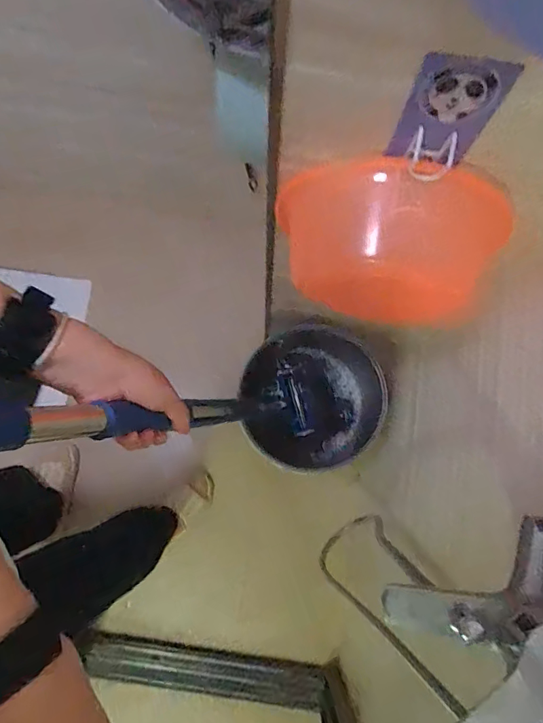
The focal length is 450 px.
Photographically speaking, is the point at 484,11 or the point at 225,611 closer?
the point at 484,11

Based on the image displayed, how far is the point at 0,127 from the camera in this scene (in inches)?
47.38

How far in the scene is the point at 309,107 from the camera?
378 millimetres

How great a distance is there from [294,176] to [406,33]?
0.177m

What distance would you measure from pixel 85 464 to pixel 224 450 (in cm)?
40.6

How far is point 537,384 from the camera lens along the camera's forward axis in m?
0.505

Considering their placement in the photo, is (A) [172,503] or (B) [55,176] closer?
(A) [172,503]

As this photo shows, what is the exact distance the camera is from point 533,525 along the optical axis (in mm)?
372

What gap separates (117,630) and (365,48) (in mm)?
1383

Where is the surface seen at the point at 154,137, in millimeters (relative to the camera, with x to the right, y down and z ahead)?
(-304, -582, 1157)

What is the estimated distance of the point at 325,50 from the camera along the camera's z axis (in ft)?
1.047

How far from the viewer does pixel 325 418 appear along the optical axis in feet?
3.738

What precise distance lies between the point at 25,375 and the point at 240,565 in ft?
3.685

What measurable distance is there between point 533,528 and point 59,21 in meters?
1.093

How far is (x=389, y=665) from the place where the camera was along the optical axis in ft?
3.552

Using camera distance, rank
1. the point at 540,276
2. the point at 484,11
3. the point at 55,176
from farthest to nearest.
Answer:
the point at 55,176 > the point at 540,276 > the point at 484,11

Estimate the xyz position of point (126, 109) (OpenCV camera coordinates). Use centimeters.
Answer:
(-34.7, -60.4, 106.8)

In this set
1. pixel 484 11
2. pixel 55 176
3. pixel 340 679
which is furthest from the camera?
pixel 55 176

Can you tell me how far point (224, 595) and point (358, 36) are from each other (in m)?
1.315

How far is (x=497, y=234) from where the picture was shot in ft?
1.545

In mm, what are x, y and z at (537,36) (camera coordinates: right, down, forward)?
(177, -216, 296)

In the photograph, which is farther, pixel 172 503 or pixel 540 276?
pixel 172 503

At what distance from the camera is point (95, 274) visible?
155.7cm
